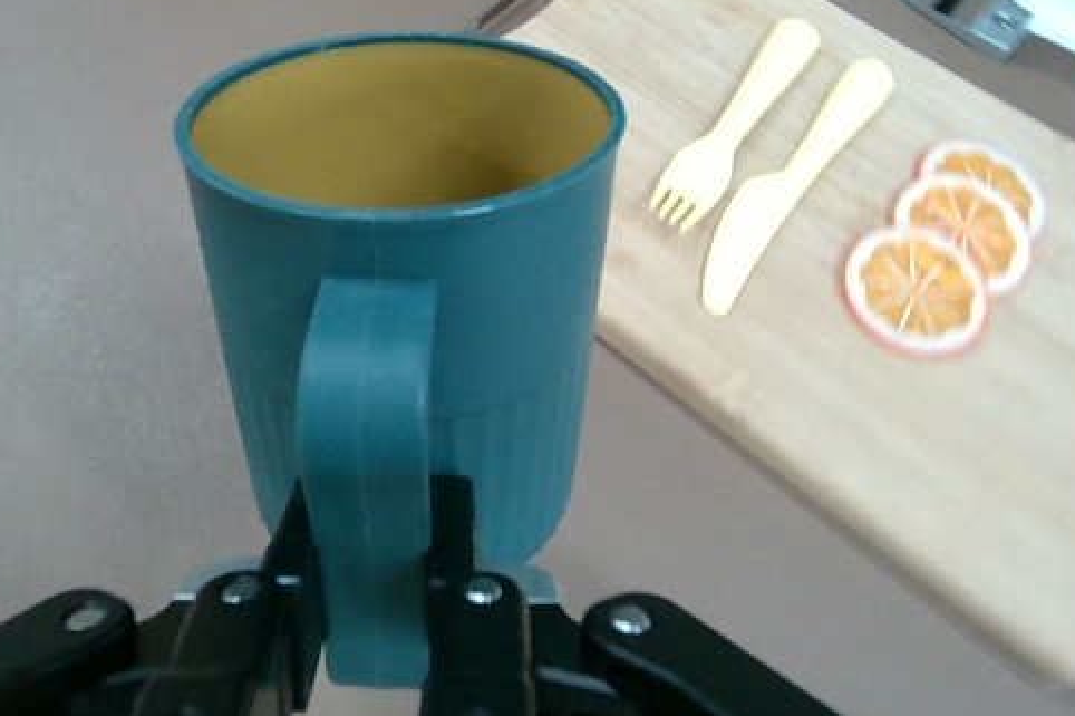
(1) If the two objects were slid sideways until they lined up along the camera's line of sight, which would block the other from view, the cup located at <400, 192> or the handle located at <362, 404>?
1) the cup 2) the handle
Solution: 2
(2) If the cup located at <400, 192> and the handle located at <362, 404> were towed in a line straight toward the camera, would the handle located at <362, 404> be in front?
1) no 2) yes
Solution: 2
